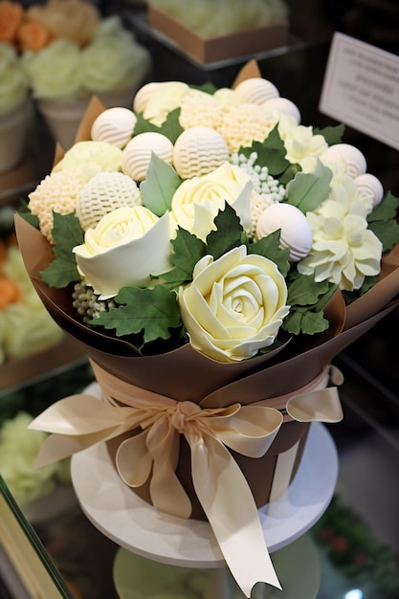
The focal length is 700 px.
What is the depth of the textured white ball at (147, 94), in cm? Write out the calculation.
Endpoints: (157, 82), (136, 113)
True size ~ 4.1 cm
Size in the image = sqrt((157 - 136)**2 + (113 - 82)**2) = 37 px
Distance from the camera = focal length * true size / size in the image = 700 * 4.1 / 37 = 77.6 cm
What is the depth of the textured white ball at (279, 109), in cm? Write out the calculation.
Endpoints: (262, 104), (301, 118)
True size ~ 4.3 cm
Size in the image = sqrt((301 - 262)**2 + (118 - 104)**2) = 41 px
Distance from the camera = focal length * true size / size in the image = 700 * 4.3 / 41 = 73.4 cm
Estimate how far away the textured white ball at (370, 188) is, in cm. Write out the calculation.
Endpoints: (358, 175), (379, 204)
True size ~ 3.4 cm
Size in the image = sqrt((379 - 358)**2 + (204 - 175)**2) = 36 px
Distance from the camera = focal length * true size / size in the image = 700 * 3.4 / 36 = 66.1 cm
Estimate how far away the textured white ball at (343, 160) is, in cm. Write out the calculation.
Endpoints: (323, 151), (366, 173)
True size ~ 4.7 cm
Size in the image = sqrt((366 - 323)**2 + (173 - 151)**2) = 48 px
Distance from the camera = focal length * true size / size in the image = 700 * 4.7 / 48 = 68.5 cm
